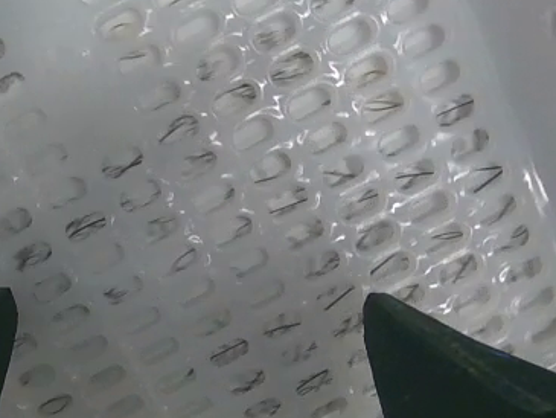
Q: Tell me the distance between the spot at pixel [341, 29] and the spot at pixel [130, 254]. In inches, please.
A: Roughly 3.1 in.
Q: How far is the spot at pixel [38, 391] to the spot at pixel [526, 112]? In inches, please.
A: 5.9 in
Q: What distance is the spot at pixel [486, 106] from the camera at? In inches, please.
A: 6.5 in.
Q: How far away from the viewer does the spot at pixel [134, 221] sit? In inches, please.
A: It's about 5.9 in away.
Q: What's the 3D distance the spot at pixel [486, 106] to the spot at pixel [134, 221]? In inches, please.
A: Looks like 3.8 in.
Q: the depth at the spot at pixel [38, 391]? In inches, please.
A: 6.0 in from the camera.
Q: Depth estimate for the spot at pixel [341, 29], please. In inches, please.
A: Close to 6.1 in.
